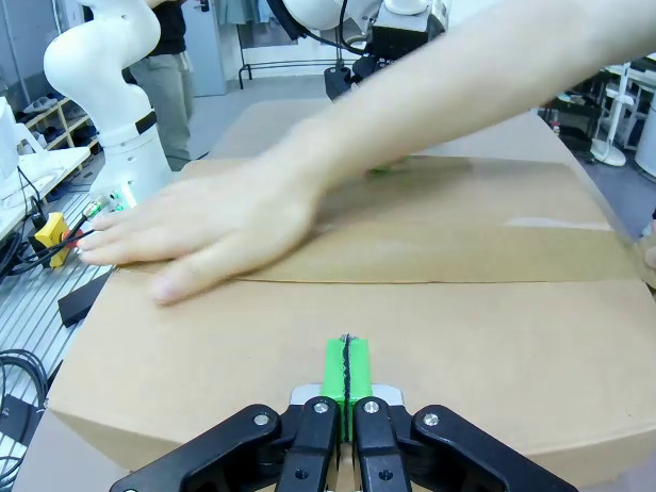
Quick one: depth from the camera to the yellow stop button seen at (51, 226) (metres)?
Depth: 0.592 m.
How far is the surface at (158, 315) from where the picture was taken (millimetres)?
It's 181 mm away.
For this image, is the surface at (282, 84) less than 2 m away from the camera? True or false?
false
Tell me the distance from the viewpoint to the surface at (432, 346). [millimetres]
157 mm, roughly.
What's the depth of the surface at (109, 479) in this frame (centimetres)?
I'd say 21.0 cm.
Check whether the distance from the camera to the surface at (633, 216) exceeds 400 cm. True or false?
false
